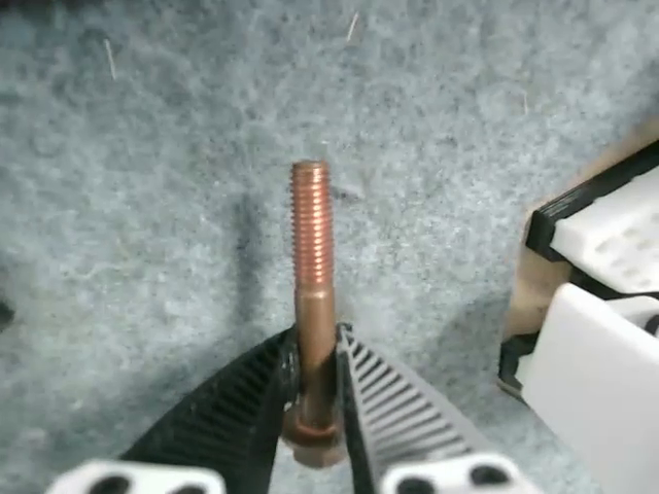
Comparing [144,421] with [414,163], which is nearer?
[414,163]

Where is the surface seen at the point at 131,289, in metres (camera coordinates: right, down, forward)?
(-0.055, 0.012, 0.130)

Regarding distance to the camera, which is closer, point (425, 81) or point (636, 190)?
point (425, 81)

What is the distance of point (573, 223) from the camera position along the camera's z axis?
0.463 ft

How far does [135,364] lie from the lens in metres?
0.142

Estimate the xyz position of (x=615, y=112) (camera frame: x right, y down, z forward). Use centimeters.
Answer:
(8.4, -3.9, 13.7)

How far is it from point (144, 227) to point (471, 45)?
9.6 centimetres

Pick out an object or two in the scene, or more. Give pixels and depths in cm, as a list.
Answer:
- copper bolt (311, 258): 10.8 cm

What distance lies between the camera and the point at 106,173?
4.51 inches

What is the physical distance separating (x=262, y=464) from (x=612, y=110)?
134 millimetres

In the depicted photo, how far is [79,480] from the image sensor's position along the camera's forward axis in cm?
7.0

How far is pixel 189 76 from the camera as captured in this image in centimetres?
10.8

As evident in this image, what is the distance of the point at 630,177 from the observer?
14.4 centimetres

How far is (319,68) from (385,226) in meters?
0.049

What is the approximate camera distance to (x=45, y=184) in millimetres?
113

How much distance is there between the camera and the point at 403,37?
113 mm
